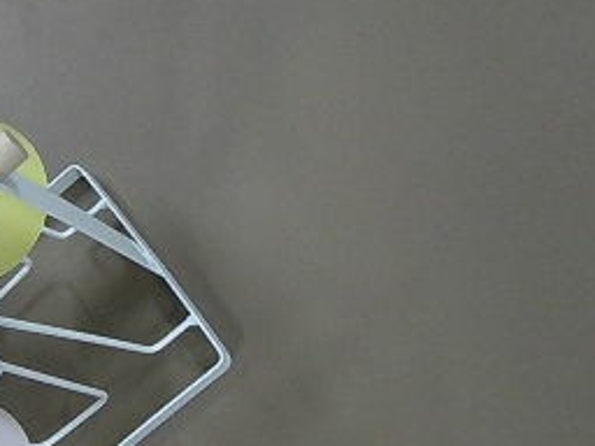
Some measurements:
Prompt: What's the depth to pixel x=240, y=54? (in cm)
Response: Along the camera's viewing axis, pixel x=240, y=54 is 54.8 centimetres out.

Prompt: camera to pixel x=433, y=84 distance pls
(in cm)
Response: Relative to the camera, pixel x=433, y=84 sits at a depth of 52.4 centimetres.

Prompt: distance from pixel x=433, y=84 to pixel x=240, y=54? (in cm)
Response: Going straight from pixel x=433, y=84 to pixel x=240, y=54 covers 9.9 centimetres.

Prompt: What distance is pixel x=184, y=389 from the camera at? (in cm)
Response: The z-distance from the camera to pixel x=184, y=389 is 50.6 centimetres.

